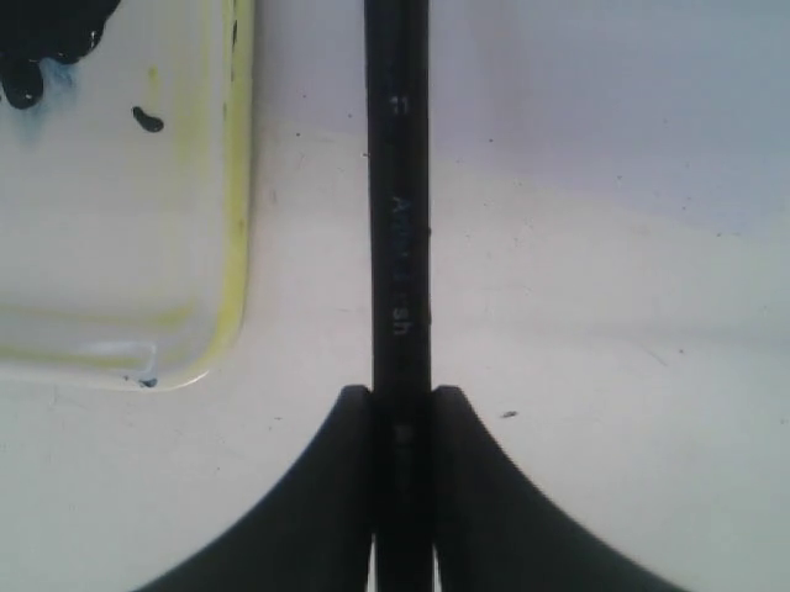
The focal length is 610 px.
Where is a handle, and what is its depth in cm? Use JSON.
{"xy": [399, 221], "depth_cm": 10.7}
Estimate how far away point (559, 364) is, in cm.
20.1
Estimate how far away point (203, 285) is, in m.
0.200
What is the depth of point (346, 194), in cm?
19.3
